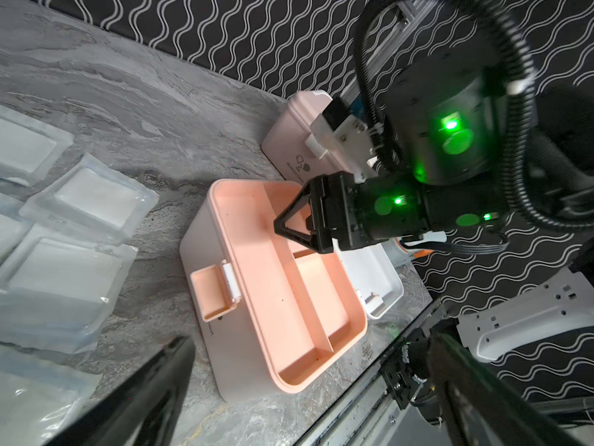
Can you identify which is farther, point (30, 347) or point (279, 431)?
point (279, 431)

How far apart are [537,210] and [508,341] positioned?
33.6cm

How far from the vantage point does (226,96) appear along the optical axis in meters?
0.608

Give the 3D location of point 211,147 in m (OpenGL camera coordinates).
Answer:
(-0.165, 0.139, -0.494)

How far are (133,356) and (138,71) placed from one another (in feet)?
1.509

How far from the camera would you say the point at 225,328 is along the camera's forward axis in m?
0.267

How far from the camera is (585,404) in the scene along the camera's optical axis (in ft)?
1.700

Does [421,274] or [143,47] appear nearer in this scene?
[143,47]

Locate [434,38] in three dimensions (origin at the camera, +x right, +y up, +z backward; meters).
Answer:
(0.424, 0.533, -0.715)

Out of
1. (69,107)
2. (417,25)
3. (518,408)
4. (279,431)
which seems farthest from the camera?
(417,25)

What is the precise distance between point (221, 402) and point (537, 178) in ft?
1.181

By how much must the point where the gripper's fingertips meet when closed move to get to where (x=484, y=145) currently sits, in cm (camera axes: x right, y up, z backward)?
(9.7, 8.6, -3.2)

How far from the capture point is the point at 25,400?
0.224 m

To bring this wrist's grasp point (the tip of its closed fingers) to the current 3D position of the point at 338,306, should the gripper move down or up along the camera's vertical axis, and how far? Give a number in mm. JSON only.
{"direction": "down", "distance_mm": 53}

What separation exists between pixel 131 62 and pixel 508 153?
60.3cm

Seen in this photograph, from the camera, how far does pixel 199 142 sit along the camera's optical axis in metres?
0.483

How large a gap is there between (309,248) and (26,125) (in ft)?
1.237

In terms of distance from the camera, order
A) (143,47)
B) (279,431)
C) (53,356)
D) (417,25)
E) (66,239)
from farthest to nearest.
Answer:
(417,25) → (143,47) → (279,431) → (66,239) → (53,356)

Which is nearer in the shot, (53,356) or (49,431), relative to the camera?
(49,431)

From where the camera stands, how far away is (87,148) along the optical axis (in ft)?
1.175

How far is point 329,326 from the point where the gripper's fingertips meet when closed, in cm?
21.3

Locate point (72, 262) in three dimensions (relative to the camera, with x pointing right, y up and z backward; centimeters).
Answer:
(-23.8, -3.9, -28.6)

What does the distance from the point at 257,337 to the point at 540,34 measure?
86.2 cm

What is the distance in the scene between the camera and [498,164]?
133 mm

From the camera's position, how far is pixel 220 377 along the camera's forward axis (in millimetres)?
293

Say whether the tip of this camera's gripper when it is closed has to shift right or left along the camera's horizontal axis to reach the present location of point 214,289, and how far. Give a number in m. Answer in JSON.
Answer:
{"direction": "left", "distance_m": 0.080}

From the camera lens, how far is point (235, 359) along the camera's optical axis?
259mm
